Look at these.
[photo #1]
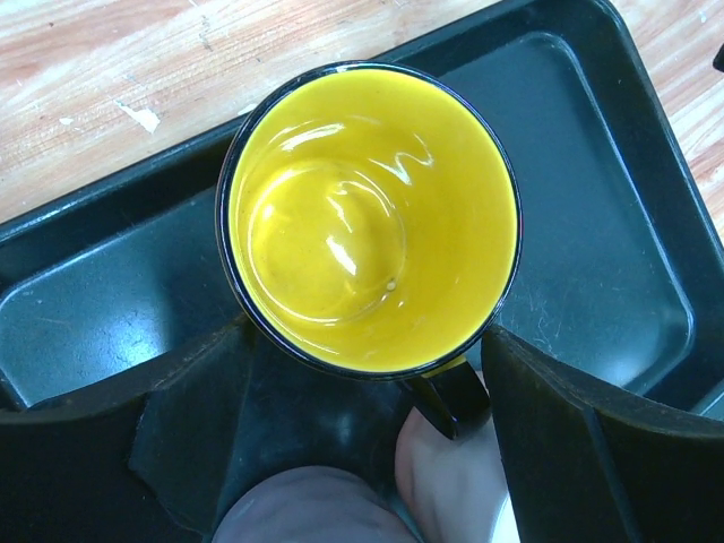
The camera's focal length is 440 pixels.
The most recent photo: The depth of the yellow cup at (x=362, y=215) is 180 mm.
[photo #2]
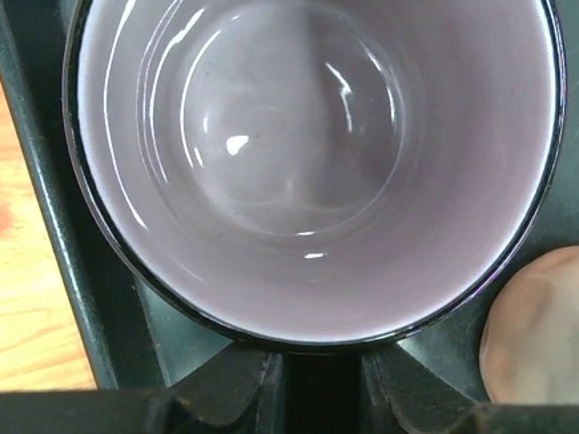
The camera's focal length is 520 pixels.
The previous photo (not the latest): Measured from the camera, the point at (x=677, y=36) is 273 mm away.
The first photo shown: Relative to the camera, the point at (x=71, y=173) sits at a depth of 172 mm.
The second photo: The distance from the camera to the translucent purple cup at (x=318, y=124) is 140 mm.
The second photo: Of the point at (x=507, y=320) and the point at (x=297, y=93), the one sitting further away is the point at (x=507, y=320).
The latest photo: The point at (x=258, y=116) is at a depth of 137 mm.
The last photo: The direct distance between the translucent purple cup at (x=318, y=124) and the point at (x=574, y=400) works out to 99 mm.
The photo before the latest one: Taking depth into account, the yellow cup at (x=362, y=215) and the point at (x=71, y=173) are 116 mm apart.
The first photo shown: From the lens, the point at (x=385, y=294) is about 185 mm away.
